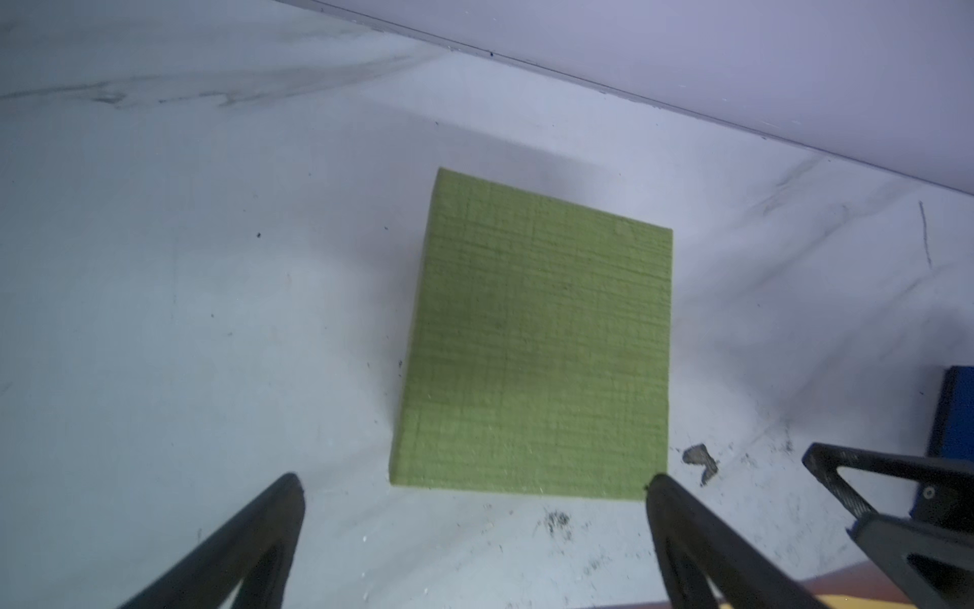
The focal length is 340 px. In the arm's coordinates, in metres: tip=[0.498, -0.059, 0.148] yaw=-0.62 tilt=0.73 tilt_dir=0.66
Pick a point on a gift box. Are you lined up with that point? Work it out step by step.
Gift box: pixel (536, 338)
Where the gripper would land if lowered straight down: (452, 460)
Gap right in the image ≈ 0.037 m
Gap up in the image ≈ 0.048 m
Image right, in the arm's axes = (cos(yaw), sin(yaw)) = (cos(-0.62), sin(-0.62)) = (0.814, -0.581)
Image up, in the arm's axes = (-sin(yaw), cos(yaw)) = (0.581, 0.814)
Move = gap right × image right + gap up × image up = 0.037 × (0.814, -0.581) + 0.048 × (0.581, 0.814) = (0.058, 0.018) m
Goal = tip + move = (0.498, -0.059) + (0.058, 0.018) = (0.556, -0.041) m
Distance to move = √(0.058² + 0.018²) = 0.061 m
Lined up (within 0.02 m)? 0.061 ≥ 0.02, so no
